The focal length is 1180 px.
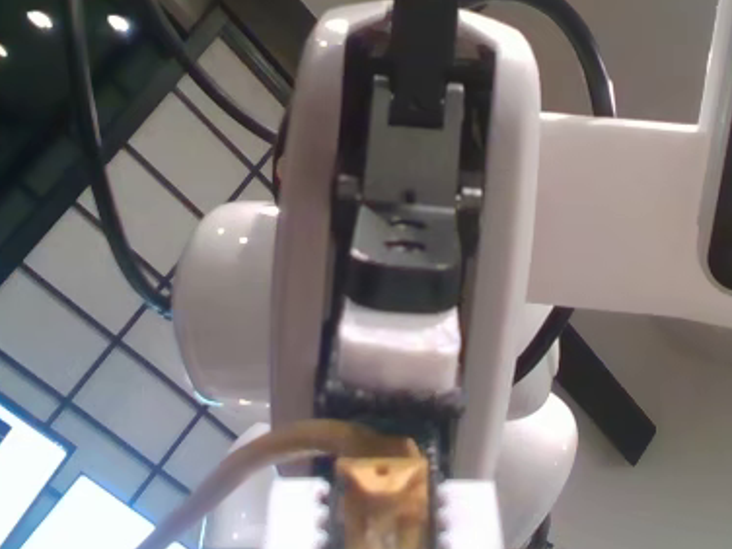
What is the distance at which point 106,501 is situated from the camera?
3.083 metres

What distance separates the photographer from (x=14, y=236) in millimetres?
4065

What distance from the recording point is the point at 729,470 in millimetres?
4518

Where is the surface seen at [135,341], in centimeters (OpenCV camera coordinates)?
(-83.3, 24.2, 434.5)

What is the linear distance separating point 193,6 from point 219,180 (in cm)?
69.2

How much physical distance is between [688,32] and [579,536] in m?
2.267

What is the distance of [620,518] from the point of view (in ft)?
15.211

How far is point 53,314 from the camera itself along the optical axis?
4.148m

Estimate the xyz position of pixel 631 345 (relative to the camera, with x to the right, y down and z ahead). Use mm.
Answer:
(1129, 302, 5021)

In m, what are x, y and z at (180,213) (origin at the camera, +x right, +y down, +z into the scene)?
(-0.706, -0.233, 4.536)

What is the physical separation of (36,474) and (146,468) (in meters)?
1.490

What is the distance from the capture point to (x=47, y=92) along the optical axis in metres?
4.076

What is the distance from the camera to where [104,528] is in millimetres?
3070

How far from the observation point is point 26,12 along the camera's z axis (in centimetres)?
399.5

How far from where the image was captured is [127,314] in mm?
4309
